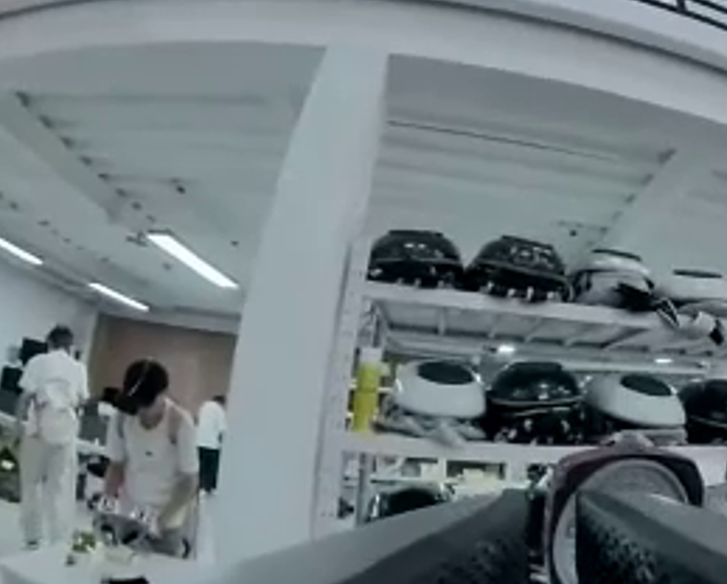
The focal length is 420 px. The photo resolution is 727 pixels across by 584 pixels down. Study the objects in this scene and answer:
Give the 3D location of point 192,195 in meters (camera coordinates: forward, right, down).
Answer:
(3.541, -1.378, -0.743)

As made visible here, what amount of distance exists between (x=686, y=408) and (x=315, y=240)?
1348mm

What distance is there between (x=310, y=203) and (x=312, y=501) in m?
0.81

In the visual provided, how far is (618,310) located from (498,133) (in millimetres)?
1258

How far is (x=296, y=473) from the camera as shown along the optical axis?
3.592 feet

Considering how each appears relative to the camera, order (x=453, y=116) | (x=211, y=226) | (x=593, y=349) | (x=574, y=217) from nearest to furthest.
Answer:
(x=593, y=349), (x=453, y=116), (x=574, y=217), (x=211, y=226)

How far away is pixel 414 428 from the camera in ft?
3.82

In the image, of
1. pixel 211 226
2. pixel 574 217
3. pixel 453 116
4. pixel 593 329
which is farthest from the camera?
pixel 211 226

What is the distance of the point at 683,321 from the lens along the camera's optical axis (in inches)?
41.77

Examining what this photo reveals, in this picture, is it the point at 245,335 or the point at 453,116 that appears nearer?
the point at 245,335

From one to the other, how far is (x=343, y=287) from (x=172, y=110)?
1.87 m

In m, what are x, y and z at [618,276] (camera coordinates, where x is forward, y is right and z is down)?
(1.138, 0.768, -0.049)

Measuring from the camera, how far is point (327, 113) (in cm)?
134.1

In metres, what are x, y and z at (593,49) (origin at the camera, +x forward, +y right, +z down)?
(1.298, 0.785, -0.940)

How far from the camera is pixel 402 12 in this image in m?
1.43

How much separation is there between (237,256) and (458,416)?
4035 millimetres

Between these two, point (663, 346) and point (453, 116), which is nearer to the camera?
point (663, 346)

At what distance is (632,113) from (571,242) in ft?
5.93

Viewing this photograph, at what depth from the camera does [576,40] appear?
1316 mm

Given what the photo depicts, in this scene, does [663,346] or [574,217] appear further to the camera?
[574,217]

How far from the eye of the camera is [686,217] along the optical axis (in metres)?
2.22

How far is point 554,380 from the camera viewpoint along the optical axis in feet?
3.86

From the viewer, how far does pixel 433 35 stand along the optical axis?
1391 millimetres
